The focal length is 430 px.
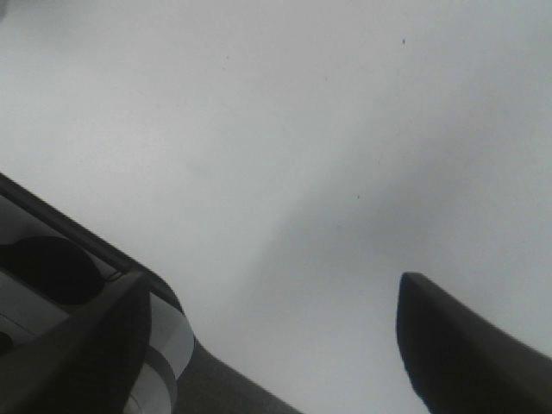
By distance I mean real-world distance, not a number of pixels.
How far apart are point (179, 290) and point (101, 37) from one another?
164mm

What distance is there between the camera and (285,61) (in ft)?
0.896

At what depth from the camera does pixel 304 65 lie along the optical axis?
274 mm

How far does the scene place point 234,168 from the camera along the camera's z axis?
27.3 cm

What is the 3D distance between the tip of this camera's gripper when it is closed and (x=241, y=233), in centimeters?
15.6

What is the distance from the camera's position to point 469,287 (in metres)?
0.286

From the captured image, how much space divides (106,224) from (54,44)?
114mm

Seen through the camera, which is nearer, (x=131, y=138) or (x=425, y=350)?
(x=425, y=350)

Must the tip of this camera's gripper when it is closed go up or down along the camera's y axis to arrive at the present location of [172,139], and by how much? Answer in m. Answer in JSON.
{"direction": "up", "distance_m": 0.063}

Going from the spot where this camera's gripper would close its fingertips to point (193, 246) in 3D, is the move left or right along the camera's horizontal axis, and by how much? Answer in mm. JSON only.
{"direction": "left", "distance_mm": 53}

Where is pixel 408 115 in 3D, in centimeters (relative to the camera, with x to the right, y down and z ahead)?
(8.6, -4.8, 27.9)

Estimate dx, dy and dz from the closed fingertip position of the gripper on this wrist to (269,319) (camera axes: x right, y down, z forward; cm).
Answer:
(-0.4, 5.2, 15.8)

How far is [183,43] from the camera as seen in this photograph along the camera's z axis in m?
0.269

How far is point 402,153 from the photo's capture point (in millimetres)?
280

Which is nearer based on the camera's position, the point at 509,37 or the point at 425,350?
the point at 425,350

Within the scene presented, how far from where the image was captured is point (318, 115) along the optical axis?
275mm

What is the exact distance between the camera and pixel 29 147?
26.5cm

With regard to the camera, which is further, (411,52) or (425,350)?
(411,52)

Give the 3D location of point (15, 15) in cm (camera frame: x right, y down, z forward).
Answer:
(-15.8, -10.5, 26.2)

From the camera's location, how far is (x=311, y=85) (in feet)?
0.901

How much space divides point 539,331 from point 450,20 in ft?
0.702

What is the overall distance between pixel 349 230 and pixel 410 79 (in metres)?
0.105

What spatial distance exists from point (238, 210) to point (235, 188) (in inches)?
0.57

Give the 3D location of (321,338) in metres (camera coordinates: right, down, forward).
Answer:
(0.029, 0.097, 0.281)

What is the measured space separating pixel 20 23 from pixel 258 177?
171 mm
